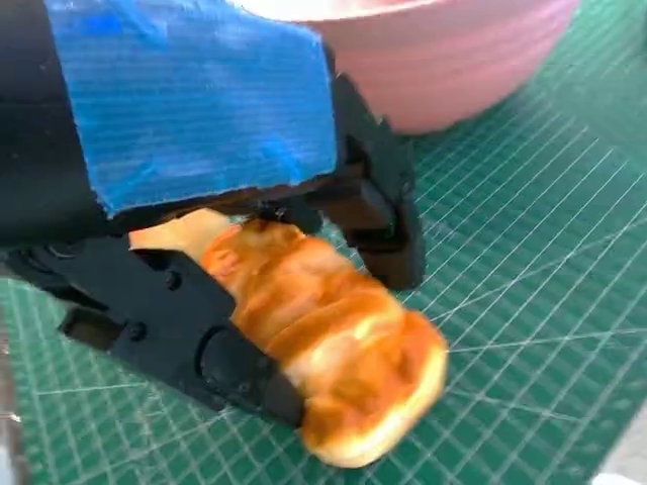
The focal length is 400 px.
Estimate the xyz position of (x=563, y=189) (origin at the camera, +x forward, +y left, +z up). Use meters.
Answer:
(0.191, -0.117, 0.027)

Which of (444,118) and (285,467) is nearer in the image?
(285,467)

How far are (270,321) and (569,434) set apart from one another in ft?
0.34

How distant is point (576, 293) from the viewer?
0.16 metres

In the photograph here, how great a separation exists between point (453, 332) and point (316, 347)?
6.7 cm

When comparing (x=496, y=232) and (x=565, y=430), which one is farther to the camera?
(x=496, y=232)

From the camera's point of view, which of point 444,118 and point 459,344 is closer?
point 459,344

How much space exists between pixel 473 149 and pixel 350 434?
0.17 metres

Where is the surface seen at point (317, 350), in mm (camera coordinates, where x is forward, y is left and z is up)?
(120, 1, -32)

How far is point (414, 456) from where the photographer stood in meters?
0.13

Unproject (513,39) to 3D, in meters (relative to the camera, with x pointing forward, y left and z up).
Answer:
(0.175, -0.085, 0.092)

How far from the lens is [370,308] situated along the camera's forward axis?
0.13 metres

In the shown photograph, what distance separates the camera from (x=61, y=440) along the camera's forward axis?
0.557ft

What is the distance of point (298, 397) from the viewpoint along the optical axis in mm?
117

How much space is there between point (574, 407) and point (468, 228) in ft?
0.28

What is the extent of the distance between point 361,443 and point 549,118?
0.21 m

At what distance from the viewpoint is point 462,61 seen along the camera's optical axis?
0.587ft

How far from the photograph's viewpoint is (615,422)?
4.94 inches

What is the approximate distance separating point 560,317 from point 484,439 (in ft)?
0.18

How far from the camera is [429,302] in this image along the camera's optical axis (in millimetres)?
170

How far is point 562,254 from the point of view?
0.17m
